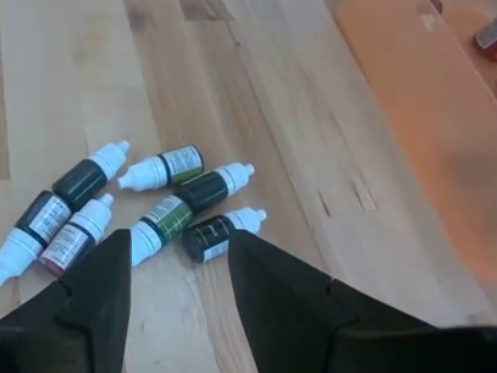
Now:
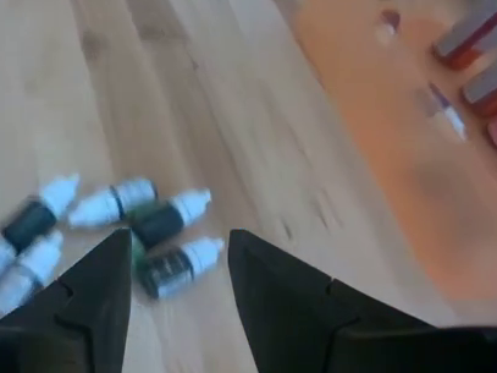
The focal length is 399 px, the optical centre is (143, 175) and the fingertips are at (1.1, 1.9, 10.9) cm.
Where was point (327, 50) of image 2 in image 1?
[368, 37]
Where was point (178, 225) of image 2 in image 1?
[223, 194]
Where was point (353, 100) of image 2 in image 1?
[392, 87]
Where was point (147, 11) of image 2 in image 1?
out of view
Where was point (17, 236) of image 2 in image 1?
[70, 195]
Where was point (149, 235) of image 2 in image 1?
[196, 201]
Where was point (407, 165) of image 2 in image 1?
[442, 153]
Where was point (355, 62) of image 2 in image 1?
[398, 49]
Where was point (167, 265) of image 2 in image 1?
[213, 230]
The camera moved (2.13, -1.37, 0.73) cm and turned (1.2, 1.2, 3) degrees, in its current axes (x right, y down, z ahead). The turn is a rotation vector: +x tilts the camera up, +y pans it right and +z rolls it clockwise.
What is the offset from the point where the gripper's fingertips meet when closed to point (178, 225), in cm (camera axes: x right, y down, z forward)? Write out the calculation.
Match in image 1: (223, 194)
Lens distortion: small
With the camera's turn undone = (223, 194) rotated by (-1.2, -1.2, -3) degrees = (216, 198)
Shift in x = 216 − 178 = 38 px
Pixels from centre = 216 − 143 = 73 px
Depth = (focal length × move right − pixels from centre × move ahead) ÷ shift = (399 × 2.13 − 73 × 0.73) ÷ 38 = (849.87 − 53.29) ÷ 38 = 796.58 ÷ 38 = 21.0 cm
Right of the camera = (x − centre x) × depth ÷ focal length = (178 − 143) × 21.0 ÷ 399 = 1.8 cm
Down from the camera = (y − centre y) × depth ÷ focal length = (225 − 175) × 21.0 ÷ 399 = 2.6 cm
From the fingertips = (right, down, depth) − fingertips = (1.8, 2.6, 21.0) − (1.1, 1.9, 10.9) = (0.7, 0.7, 10.1) cm
Would the fingertips close on that exact spot? no
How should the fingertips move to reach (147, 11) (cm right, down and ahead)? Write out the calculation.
Match in image 1: out of view, so can't triangulate
Depth by eye ≈ 30.8 cm
Right of the camera = (x − centre x) × depth ÷ focal length = (147 − 143) × 30.8 ÷ 399 = 0.3 cm
Down from the camera = (y − centre y) × depth ÷ focal length = (11 − 175) × 30.8 ÷ 399 = -12.7 cm
From the fingertips = (right, down, depth) − fingertips = (0.3, -12.7, 30.8) − (1.1, 1.9, 10.9) = (-0.8, -14.6, 19.9) cm
Would the fingertips close on that exact spot? no
